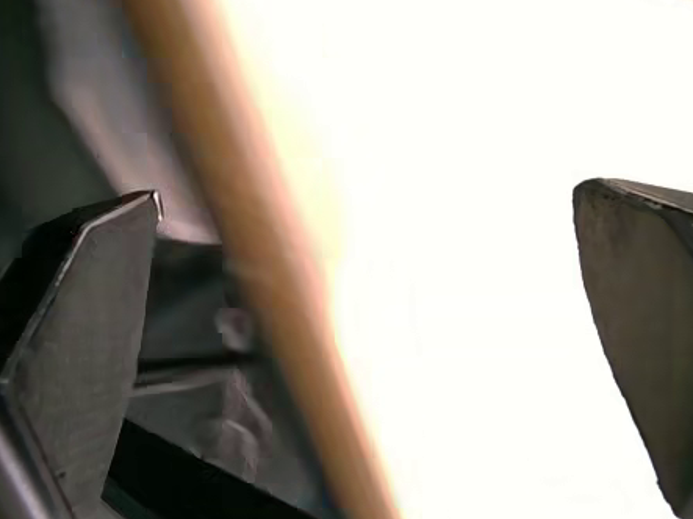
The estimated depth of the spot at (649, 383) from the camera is 0.080 metres.
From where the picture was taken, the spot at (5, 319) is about 0.063 metres away.
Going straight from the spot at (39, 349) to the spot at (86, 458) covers 0.018 metres.
